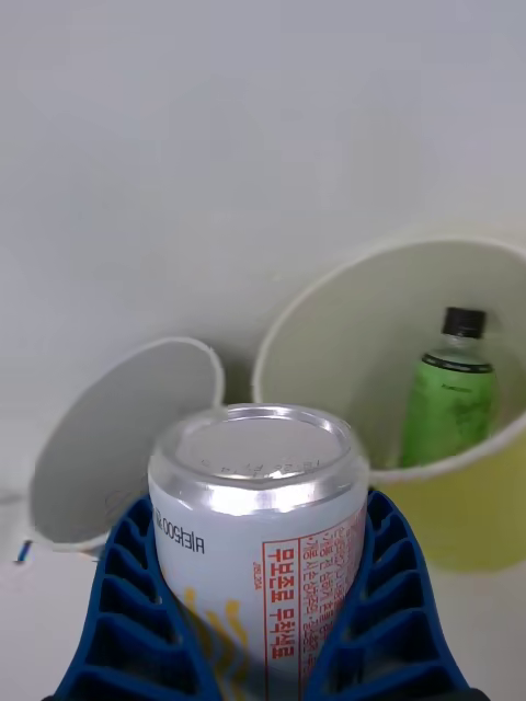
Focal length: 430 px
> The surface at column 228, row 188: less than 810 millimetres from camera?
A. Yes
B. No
A
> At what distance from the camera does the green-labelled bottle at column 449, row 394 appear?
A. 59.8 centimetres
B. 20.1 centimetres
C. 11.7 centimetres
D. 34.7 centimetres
D
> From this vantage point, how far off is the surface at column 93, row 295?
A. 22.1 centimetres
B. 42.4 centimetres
B
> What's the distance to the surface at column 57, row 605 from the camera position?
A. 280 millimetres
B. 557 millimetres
B
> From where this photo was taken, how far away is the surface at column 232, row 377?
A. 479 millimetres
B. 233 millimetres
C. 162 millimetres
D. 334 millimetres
A
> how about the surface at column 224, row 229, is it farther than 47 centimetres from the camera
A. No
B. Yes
A
